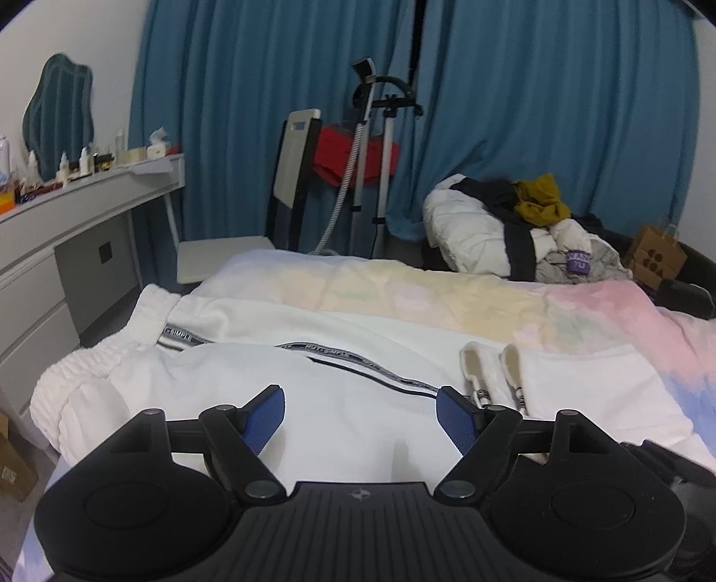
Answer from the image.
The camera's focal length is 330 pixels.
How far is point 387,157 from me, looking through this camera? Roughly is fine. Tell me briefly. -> Maybe 117 cm.
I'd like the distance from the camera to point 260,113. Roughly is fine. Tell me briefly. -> Maybe 131 cm.
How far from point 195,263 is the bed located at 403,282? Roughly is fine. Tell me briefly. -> It's about 91 cm.
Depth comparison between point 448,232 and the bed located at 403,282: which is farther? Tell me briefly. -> point 448,232
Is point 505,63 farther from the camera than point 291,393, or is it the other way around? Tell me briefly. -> Point 505,63.
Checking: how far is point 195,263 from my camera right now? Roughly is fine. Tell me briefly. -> I'd estimate 113 cm.
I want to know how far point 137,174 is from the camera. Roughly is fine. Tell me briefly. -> Roughly 102 cm from the viewpoint.
